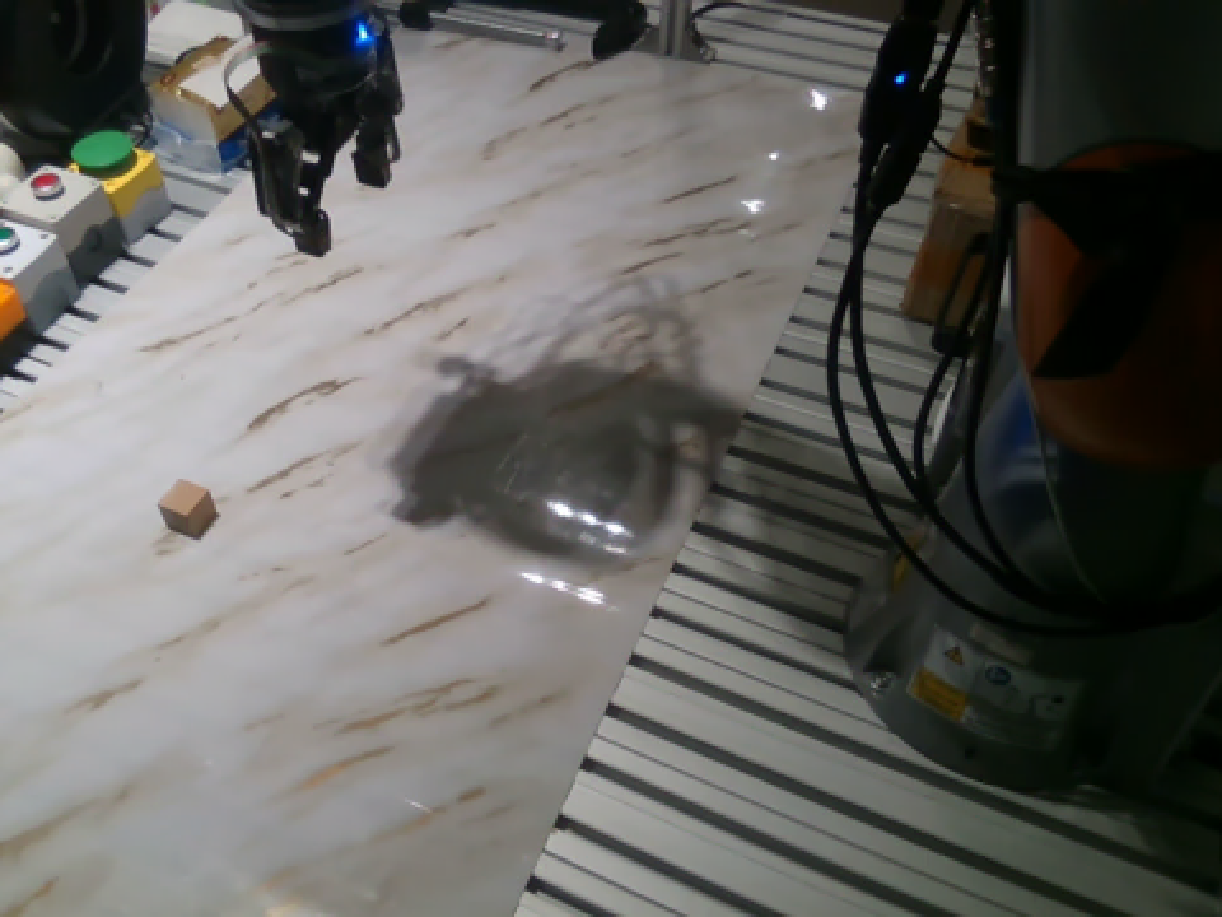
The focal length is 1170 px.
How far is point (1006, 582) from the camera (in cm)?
67.3
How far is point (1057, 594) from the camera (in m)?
0.661
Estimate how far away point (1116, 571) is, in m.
0.652
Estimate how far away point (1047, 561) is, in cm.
66.0
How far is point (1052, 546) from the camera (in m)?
0.660
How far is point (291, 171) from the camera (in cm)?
74.9
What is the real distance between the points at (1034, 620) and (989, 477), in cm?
8.6
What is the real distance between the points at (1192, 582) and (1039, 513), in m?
0.095
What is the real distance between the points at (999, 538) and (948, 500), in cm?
4.0
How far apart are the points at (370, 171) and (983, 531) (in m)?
0.491
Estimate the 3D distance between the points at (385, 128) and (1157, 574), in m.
0.570
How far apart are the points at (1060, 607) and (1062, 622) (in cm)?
1.2
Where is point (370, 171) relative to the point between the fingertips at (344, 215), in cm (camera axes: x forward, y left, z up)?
1.9, -1.6, 3.6
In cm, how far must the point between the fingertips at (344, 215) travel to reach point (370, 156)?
4.8
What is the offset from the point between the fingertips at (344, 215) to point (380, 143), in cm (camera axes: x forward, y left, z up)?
-0.5, -2.6, 5.0
